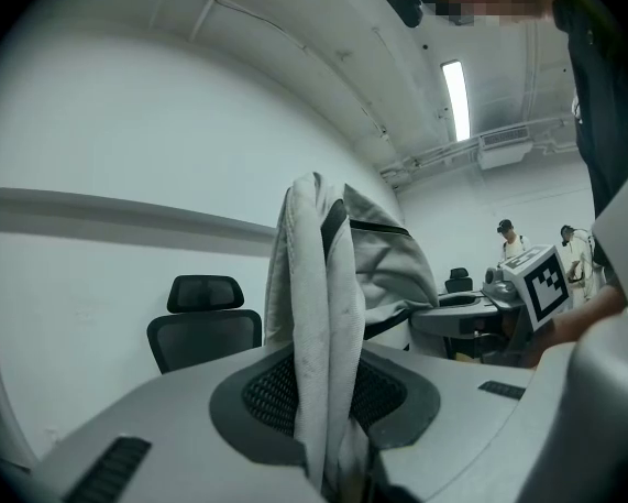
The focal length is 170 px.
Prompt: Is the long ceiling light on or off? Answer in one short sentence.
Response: The ceiling light is on.

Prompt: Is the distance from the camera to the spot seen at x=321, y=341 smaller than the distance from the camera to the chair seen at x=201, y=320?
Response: Yes

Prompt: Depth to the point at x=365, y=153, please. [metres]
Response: 2.18

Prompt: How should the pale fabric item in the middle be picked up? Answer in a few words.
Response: Pinch a fold firmly and lift slowly.

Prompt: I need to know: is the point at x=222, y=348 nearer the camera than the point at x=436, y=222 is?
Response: Yes

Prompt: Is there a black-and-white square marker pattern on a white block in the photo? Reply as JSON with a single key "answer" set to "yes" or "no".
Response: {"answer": "yes"}

